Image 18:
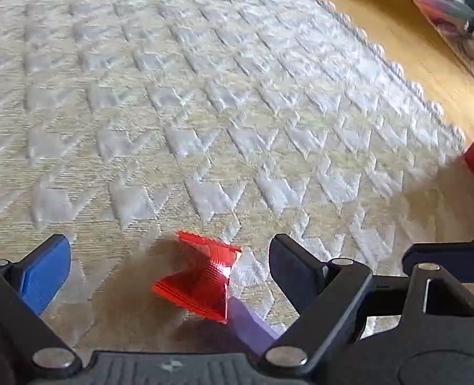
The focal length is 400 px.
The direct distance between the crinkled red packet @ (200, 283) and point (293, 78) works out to 0.222 metres.
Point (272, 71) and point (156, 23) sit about 0.116 metres from each other.
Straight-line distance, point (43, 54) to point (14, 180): 0.128 metres.
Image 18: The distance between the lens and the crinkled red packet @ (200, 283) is 0.169 metres.
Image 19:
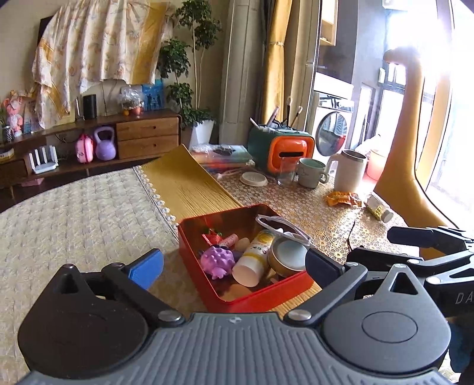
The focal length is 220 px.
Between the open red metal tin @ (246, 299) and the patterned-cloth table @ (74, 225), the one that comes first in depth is the open red metal tin.
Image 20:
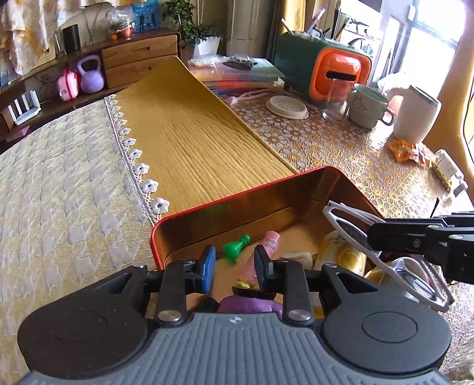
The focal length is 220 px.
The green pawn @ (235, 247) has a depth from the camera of 0.195 metres.
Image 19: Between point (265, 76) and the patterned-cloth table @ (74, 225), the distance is 1.607 metres.
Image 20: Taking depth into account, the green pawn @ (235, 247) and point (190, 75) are 0.345 metres apart.
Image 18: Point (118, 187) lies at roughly 0.214 metres from the camera.
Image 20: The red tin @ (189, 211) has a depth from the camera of 0.154 metres.
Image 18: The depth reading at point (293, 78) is 0.332 metres.
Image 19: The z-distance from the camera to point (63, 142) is 1.488 metres.
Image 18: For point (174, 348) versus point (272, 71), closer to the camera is point (174, 348).
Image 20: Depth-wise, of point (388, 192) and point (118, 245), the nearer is point (118, 245).
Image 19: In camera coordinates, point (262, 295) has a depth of 0.257 metres.
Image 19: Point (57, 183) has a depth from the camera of 1.417 metres.
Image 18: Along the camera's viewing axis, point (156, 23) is 0.337 metres out.
